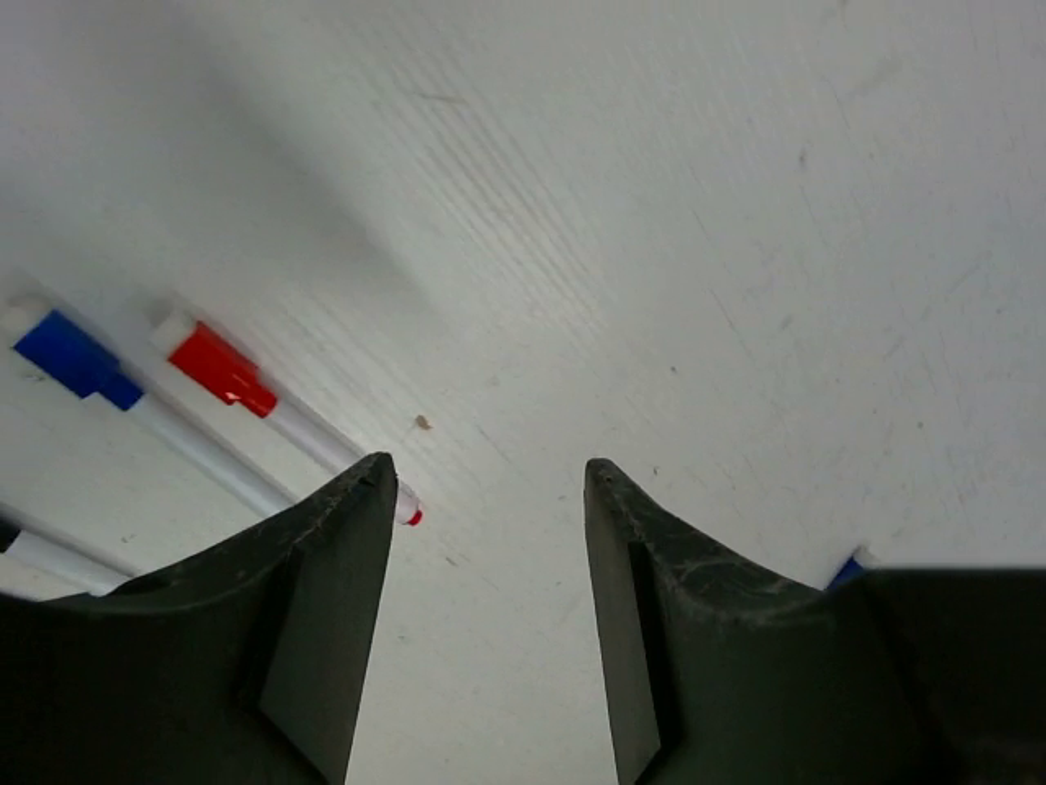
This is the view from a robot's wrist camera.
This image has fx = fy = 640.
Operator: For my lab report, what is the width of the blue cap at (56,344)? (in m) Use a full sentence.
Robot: The width across the blue cap at (56,344) works out to 0.015 metres.
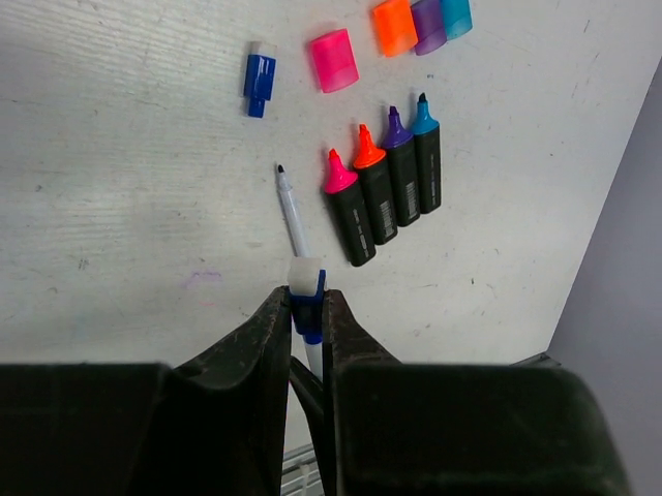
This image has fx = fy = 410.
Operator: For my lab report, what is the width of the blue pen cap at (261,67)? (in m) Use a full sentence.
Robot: The width across the blue pen cap at (261,67) works out to 0.015 metres.
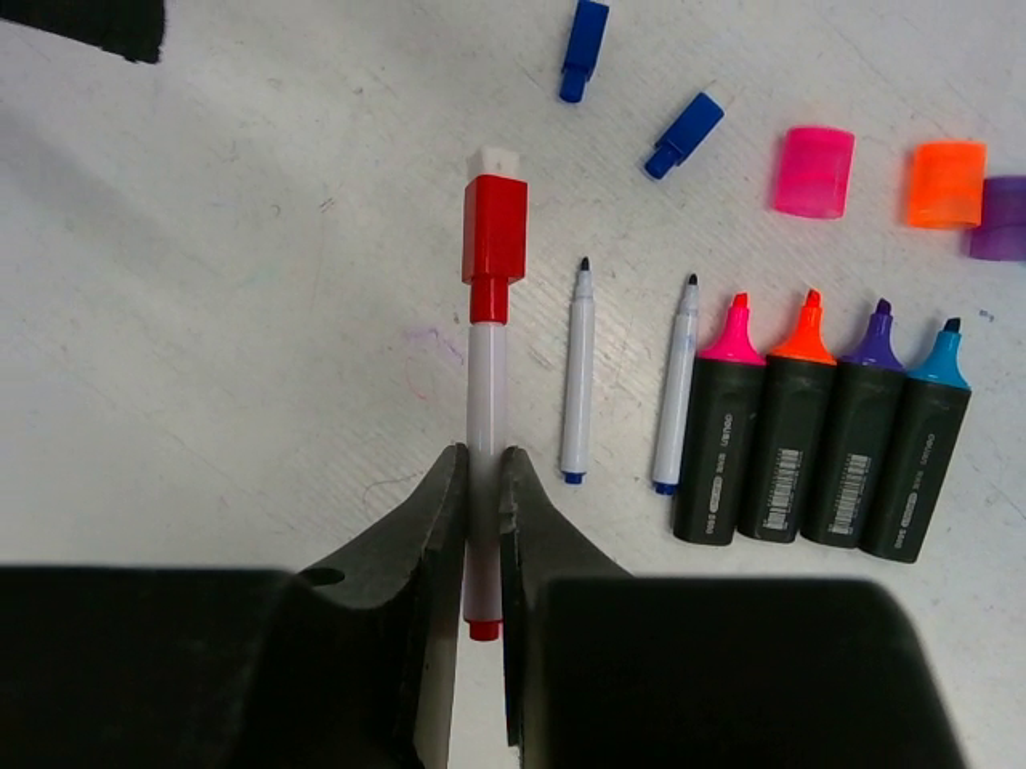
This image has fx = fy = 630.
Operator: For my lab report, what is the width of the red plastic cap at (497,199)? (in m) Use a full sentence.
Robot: The width across the red plastic cap at (497,199) works out to 0.014 metres.
